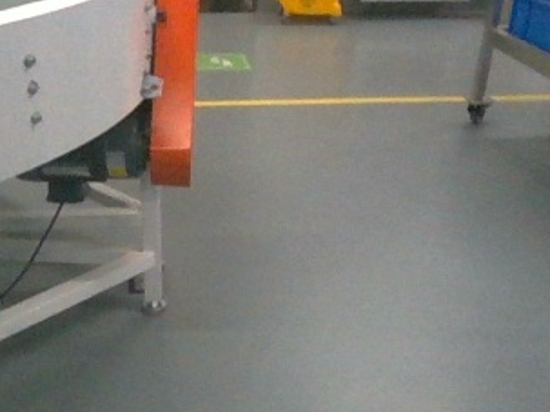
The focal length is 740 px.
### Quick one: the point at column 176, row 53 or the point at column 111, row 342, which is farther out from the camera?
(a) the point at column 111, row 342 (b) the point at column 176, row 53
(a)

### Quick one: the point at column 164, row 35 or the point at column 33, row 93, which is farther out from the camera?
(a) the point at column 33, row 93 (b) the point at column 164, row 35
(b)

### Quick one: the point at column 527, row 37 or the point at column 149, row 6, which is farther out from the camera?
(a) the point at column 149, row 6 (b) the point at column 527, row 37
(b)

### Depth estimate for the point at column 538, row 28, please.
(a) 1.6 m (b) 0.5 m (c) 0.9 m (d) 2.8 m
(d)

